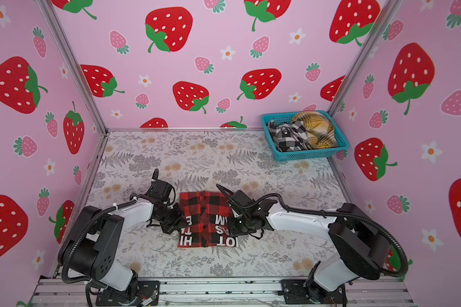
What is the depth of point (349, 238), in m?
0.451
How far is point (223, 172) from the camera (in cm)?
106.5
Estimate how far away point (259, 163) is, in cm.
109.7
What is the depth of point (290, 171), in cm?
106.7
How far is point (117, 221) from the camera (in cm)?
47.1
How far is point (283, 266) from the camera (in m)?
0.809
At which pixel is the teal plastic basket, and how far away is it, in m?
(342, 145), 1.063 m
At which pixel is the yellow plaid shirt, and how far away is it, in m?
(319, 131), 1.084 m
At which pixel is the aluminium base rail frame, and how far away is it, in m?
(183, 301), 0.744 m
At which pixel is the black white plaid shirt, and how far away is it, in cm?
(292, 136), 107.4 cm
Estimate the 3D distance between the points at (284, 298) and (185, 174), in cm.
59.6
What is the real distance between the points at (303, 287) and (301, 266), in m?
0.070
